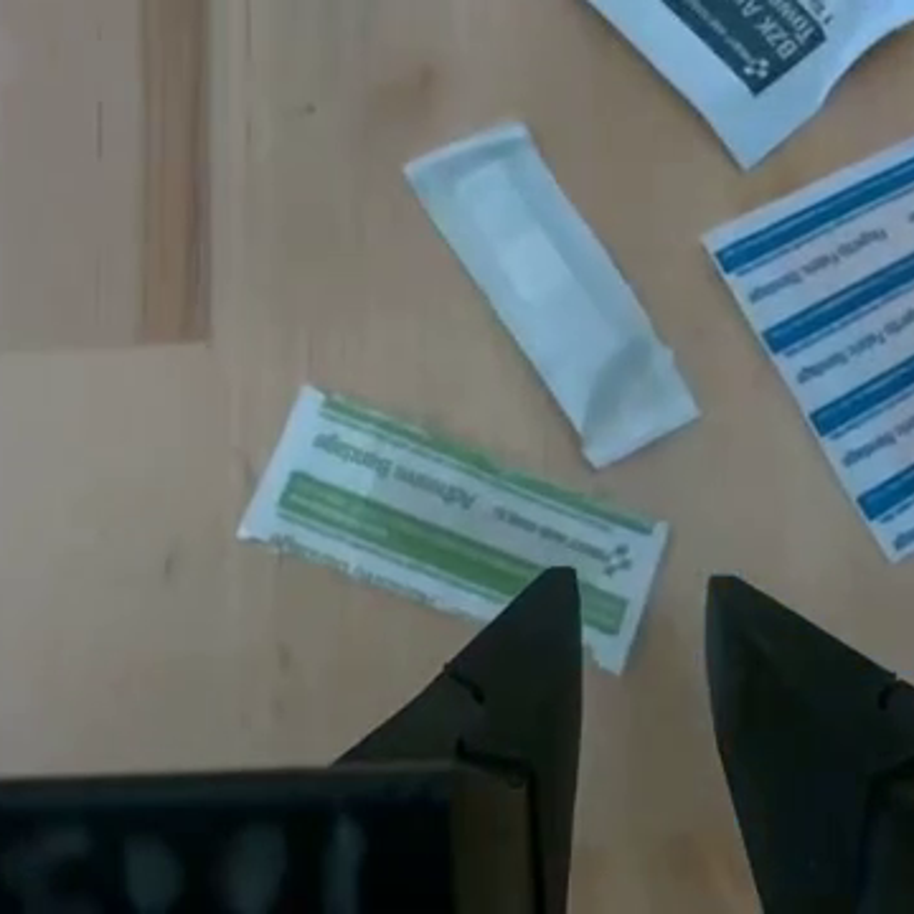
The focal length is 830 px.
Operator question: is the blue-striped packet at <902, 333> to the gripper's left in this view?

No.

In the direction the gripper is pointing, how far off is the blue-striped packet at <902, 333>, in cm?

4

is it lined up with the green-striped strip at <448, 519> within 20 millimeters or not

No.

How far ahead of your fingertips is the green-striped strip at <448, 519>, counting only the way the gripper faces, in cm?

2

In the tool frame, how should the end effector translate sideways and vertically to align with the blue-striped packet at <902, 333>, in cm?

5 to the right, 3 up

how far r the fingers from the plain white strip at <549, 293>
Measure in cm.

6

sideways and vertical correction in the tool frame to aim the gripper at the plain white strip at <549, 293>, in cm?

1 to the left, 4 up

